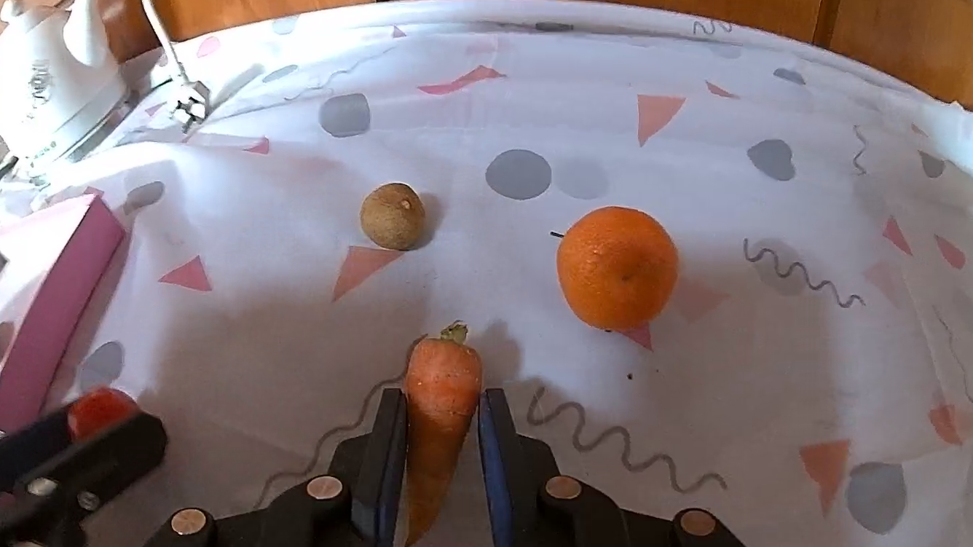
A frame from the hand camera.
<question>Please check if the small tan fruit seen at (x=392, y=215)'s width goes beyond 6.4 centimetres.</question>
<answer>nope</answer>
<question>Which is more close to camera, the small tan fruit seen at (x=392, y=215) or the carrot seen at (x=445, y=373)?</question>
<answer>the carrot</answer>
